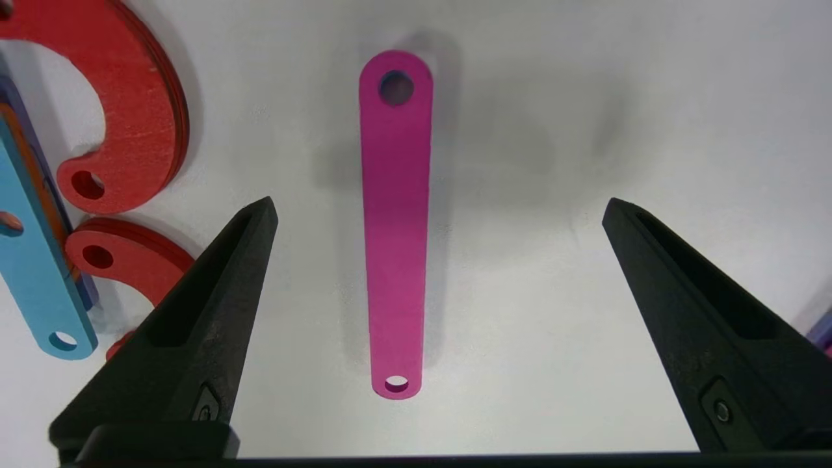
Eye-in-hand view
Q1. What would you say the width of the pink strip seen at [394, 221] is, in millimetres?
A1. 20

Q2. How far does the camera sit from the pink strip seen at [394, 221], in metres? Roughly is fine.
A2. 0.13

